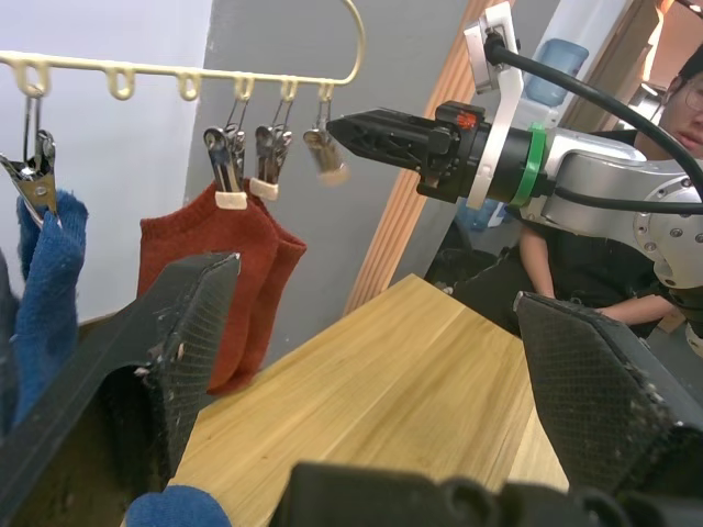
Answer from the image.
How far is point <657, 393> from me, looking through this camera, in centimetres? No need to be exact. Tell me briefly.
The range from the camera to point <657, 393> is 6 centimetres.
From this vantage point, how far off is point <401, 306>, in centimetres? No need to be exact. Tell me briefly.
From the lens, point <401, 306> is about 68 centimetres away.
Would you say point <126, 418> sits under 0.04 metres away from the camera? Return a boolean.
false
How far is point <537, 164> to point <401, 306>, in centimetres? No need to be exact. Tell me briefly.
Point <537, 164> and point <401, 306> are 43 centimetres apart.
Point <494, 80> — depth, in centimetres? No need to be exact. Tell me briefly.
The z-distance from the camera to point <494, 80> is 26 centimetres.
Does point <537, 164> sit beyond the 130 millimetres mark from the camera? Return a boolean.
true
